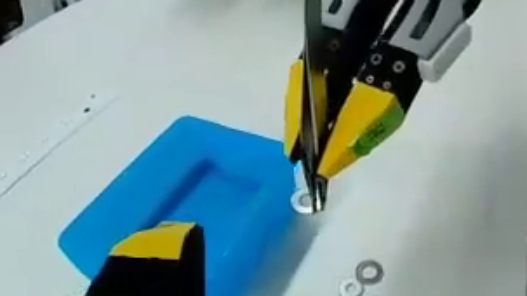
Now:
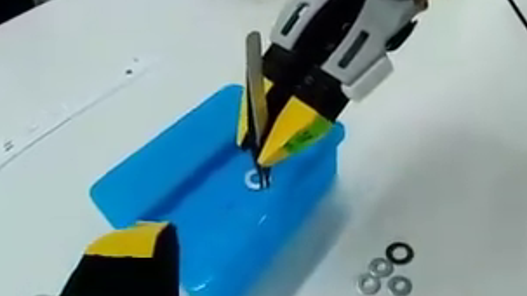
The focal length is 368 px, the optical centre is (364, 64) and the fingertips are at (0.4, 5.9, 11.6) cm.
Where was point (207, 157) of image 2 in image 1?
[172, 190]
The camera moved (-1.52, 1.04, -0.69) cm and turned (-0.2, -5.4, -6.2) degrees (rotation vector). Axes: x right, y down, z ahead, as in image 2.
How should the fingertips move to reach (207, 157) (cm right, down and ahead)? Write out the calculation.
Match in image 1: (172, 190)
Lens distortion: too large to triangulate
Depth ≈ 29.3 cm
Right of the camera ≈ -13.7 cm
Down from the camera ≈ 8.1 cm
From the fingertips = (right, down, depth) - fingertips = (-13.7, 8.1, 29.3) - (0.4, 5.9, 11.6) = (-14.1, 2.2, 17.7) cm
Between the fingers? no
